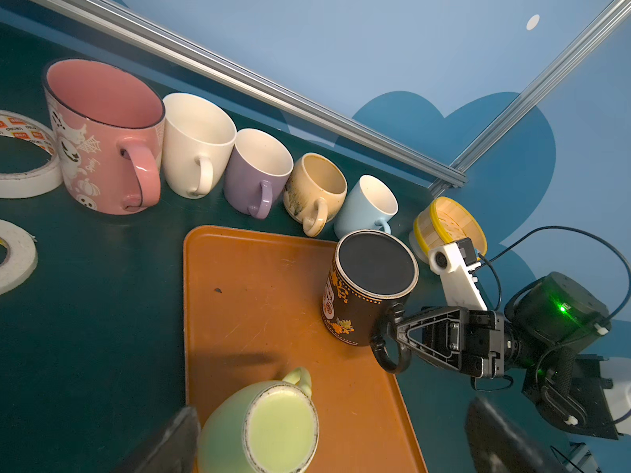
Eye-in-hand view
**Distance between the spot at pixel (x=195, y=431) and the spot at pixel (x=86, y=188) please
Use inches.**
Roughly 11.5in

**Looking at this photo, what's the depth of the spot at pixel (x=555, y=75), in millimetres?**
Roughly 611mm

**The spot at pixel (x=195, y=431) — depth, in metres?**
Roughly 0.085m

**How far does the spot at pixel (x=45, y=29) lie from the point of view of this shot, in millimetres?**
Roughly 406mm

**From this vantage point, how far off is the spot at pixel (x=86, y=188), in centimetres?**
Roughly 28.3cm

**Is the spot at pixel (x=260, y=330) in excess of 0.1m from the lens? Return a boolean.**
True

